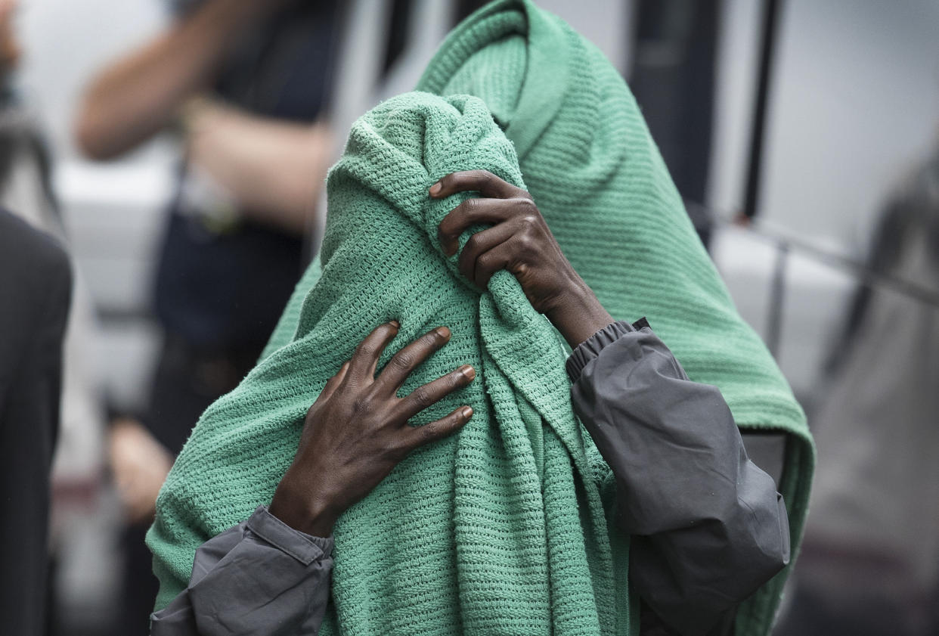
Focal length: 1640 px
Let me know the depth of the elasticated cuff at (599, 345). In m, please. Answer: 1.42 metres
